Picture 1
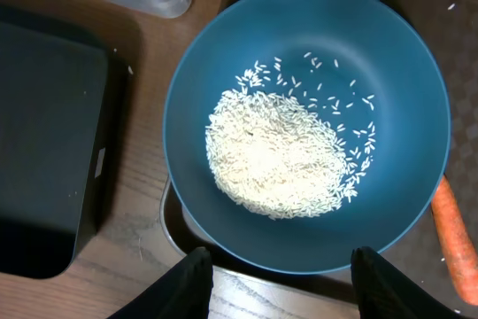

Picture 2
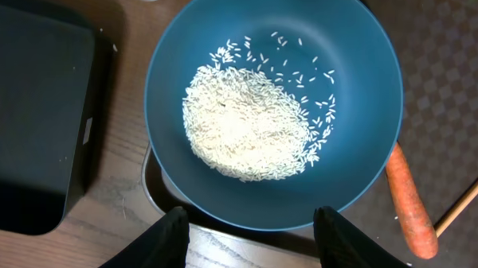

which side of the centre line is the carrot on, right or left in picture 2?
right
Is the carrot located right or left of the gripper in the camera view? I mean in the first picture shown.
right
